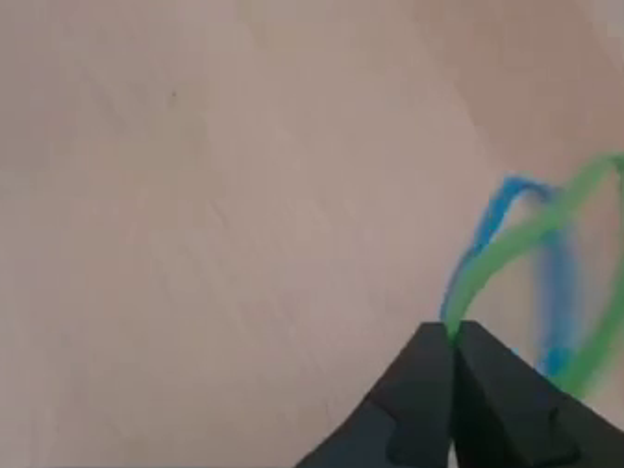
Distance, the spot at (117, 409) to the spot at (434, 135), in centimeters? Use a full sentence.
The spot at (117, 409) and the spot at (434, 135) are 11.0 centimetres apart.
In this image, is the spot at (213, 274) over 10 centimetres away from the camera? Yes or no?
Yes.
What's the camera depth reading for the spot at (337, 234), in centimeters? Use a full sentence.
The spot at (337, 234) lies at roughly 16.2 centimetres from the camera.
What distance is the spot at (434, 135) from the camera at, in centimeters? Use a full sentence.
The distance from the camera to the spot at (434, 135) is 16.7 centimetres.
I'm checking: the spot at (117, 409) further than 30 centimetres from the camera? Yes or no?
No.
